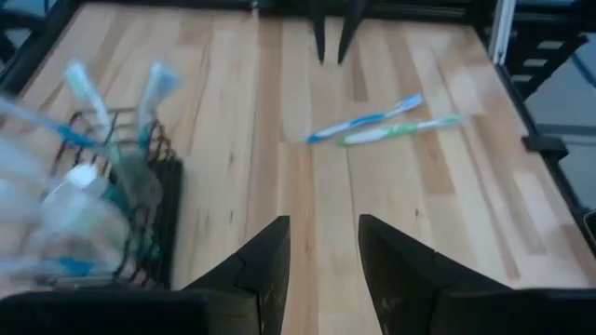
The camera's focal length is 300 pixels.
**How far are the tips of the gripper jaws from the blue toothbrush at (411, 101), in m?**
0.39 m in a straight line.

